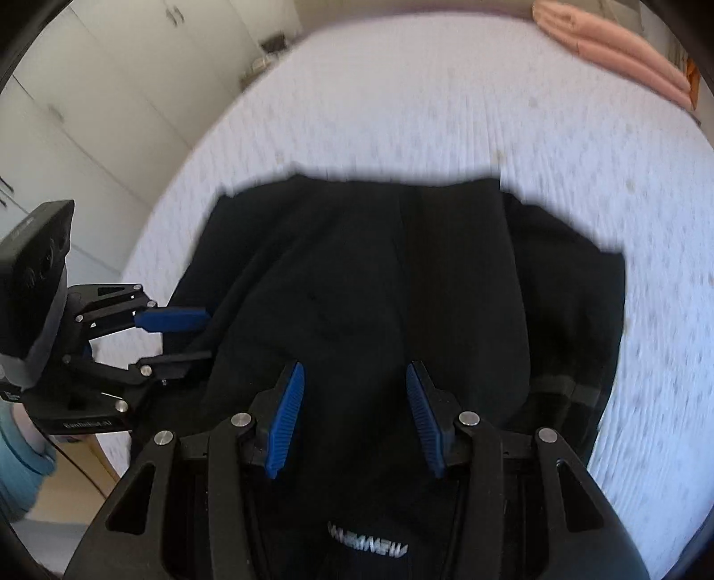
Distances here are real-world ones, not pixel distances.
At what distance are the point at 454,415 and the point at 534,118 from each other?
527 millimetres

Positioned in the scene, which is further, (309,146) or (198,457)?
(309,146)

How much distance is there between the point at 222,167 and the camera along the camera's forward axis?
52.8 cm

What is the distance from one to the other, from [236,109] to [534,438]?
3.279ft

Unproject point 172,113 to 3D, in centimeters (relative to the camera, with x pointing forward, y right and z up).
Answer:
(95.1, -96.2, 95.5)

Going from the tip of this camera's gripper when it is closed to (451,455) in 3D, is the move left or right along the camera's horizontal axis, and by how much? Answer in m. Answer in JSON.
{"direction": "right", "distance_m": 0.026}

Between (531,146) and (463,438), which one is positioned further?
(531,146)

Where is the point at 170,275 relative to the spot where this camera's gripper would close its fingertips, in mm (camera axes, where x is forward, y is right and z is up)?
(305, -355, 76)

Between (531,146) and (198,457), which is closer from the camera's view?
(198,457)

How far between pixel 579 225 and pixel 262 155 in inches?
22.35

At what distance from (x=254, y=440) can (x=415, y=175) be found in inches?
14.62

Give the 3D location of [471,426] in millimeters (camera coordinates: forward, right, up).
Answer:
(72, 35, -40)

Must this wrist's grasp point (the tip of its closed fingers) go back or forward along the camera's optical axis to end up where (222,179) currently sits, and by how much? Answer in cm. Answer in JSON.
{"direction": "forward", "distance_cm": 37.3}

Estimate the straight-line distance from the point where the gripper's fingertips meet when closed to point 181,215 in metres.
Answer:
0.586

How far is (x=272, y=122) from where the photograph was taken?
0.544 m

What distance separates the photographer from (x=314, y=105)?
1.701 ft

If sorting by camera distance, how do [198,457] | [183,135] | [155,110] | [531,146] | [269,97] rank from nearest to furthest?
[198,457], [531,146], [269,97], [155,110], [183,135]

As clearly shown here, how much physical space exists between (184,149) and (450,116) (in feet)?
4.567

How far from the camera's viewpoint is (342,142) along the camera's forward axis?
1.400ft

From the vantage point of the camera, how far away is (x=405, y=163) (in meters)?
0.366

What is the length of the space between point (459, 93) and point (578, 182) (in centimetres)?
30.0

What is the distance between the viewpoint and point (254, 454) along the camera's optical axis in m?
0.064

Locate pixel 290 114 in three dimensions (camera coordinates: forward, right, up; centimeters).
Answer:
(53.3, -15.6, 42.9)

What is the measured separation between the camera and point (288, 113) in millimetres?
540

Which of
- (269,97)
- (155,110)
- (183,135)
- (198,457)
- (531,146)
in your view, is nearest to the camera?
(198,457)

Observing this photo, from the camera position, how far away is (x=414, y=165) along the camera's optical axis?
359 mm

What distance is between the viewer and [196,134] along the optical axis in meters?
1.145
